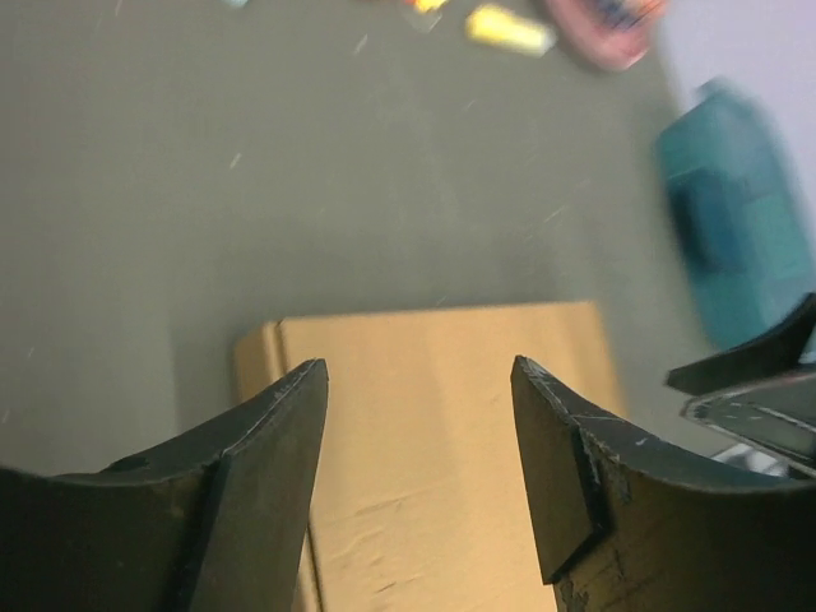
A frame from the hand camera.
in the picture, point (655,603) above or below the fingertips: Below.
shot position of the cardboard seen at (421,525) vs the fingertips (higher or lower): Lower.
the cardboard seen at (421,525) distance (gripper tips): 13.0 centimeters.
